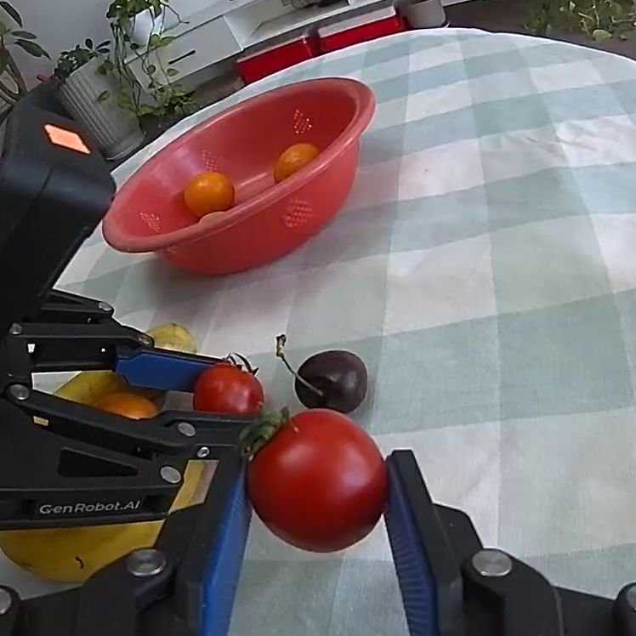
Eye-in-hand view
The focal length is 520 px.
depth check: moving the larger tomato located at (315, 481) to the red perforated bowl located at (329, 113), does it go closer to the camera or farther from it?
farther
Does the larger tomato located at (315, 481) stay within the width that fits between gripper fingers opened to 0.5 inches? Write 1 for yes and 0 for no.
0
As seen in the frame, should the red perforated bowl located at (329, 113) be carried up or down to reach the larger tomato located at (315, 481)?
down
